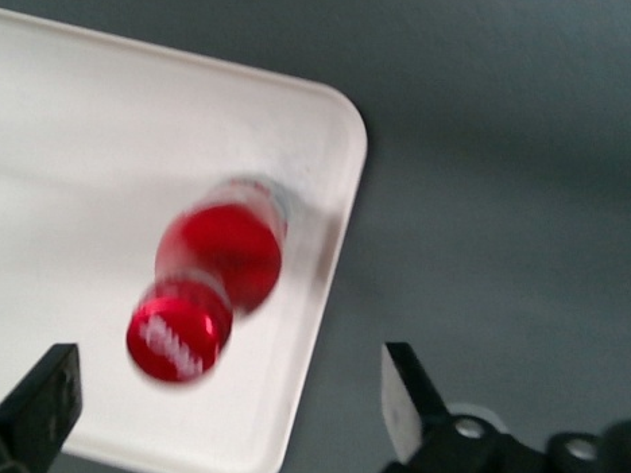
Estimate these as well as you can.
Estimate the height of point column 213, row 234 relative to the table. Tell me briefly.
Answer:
Its height is 12.4 centimeters.
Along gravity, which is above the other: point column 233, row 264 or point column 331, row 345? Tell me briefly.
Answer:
It's point column 233, row 264.
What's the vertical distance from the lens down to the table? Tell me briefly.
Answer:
The camera is at 32.0 centimeters.
